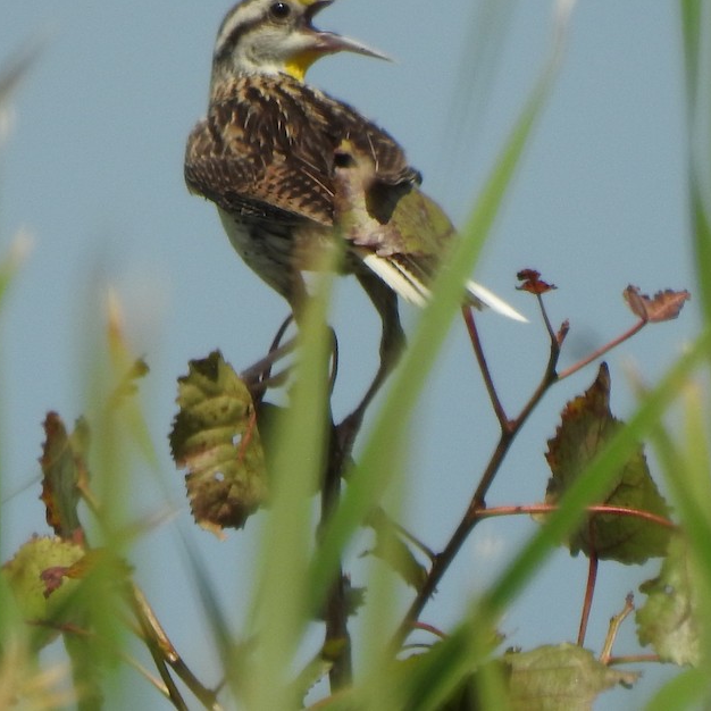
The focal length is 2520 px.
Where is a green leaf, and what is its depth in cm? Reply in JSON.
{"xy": [620, 492], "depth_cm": 81.9}
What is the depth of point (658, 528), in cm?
80.8
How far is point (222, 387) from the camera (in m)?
0.86
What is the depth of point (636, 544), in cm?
81.2
